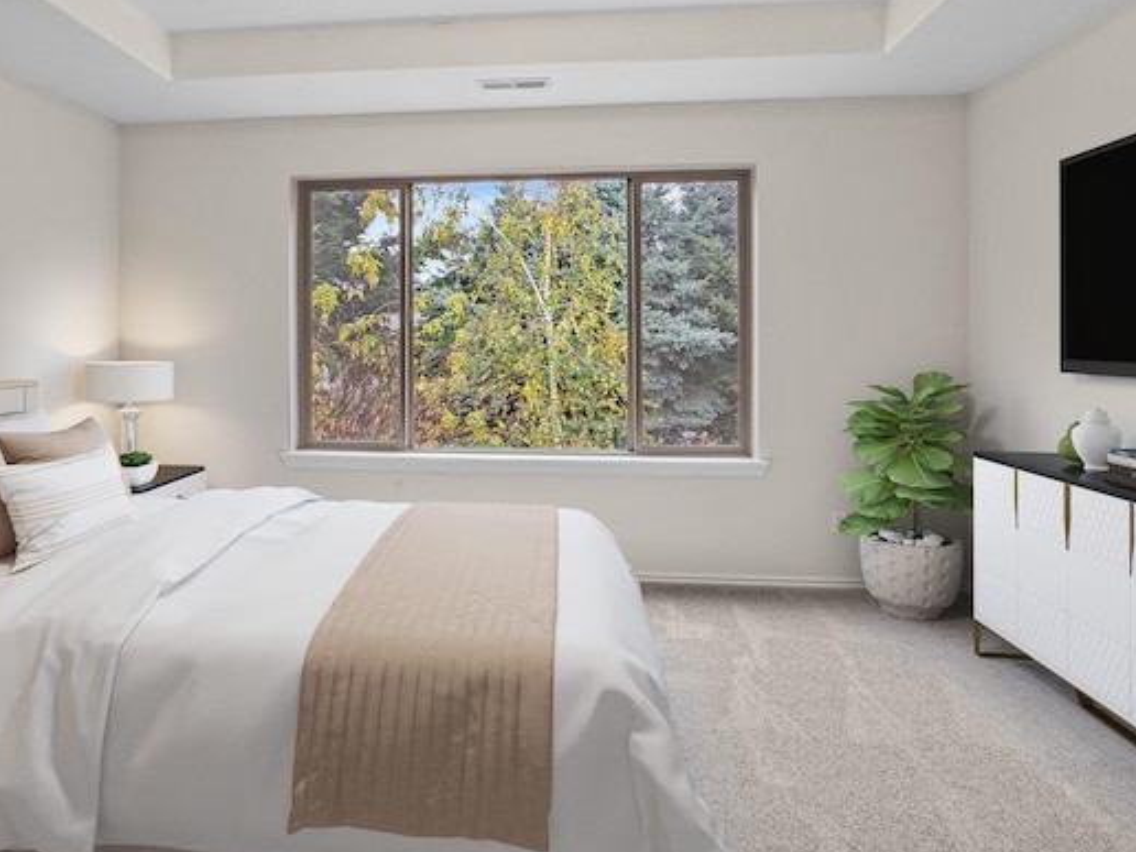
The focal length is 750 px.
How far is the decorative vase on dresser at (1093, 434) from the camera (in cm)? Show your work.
Edge pixels: (1095, 406), (1095, 470)
True span ≈ 21.7 cm
Span in the image = 470 - 406 = 64 px
Distance from the camera = focal length · true span / span in the image = 750 · 21.7 / 64 = 254.3 cm
